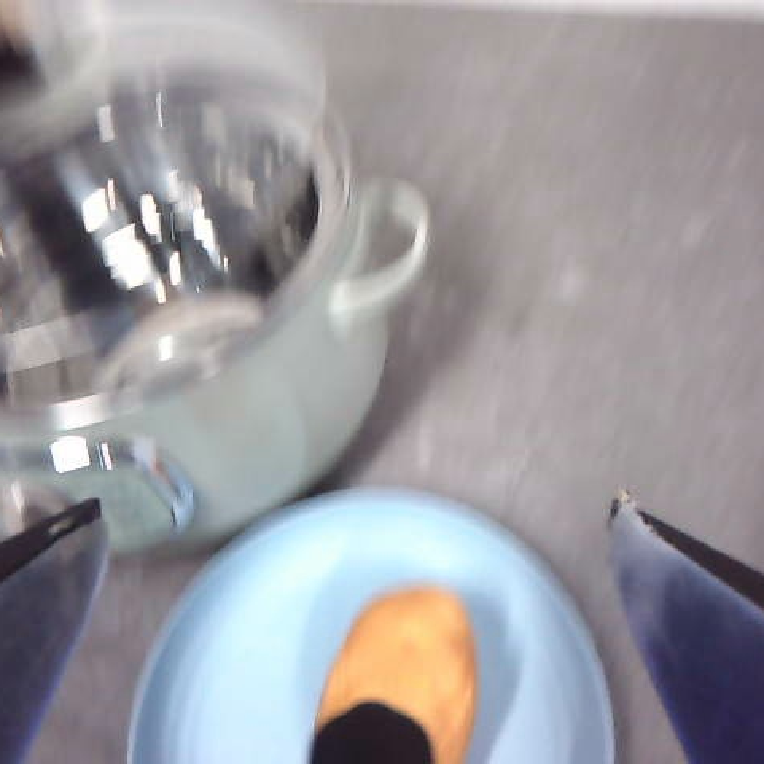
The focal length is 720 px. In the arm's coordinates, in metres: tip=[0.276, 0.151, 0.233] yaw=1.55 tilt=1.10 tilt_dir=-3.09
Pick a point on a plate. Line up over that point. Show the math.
Plate: pixel (242, 656)
Going straight down, the gripper lands at: (410, 755)
Offset right in the image ≈ -0.080 m
Offset up in the image ≈ 0.056 m
Image right, in the arm's axes = (cos(yaw), sin(yaw)) = (cos(1.55), sin(1.55)) = (0.021, 1.000)
Image up, in the arm's axes = (-sin(yaw), cos(yaw)) = (-1.000, 0.021)
Move = offset right · image right + offset up · image up = -0.080 · (0.021, 1.000) + 0.056 · (-1.000, 0.021) = (-0.058, -0.079) m
New position = tip + move = (0.276, 0.151) + (-0.058, -0.079) = (0.218, 0.072) m
Length of the move = √((-0.058)² + (-0.079)²) = 0.098 m
Lined up before the move (within 0.02 m)? 0.098 ≥ 0.02, so no
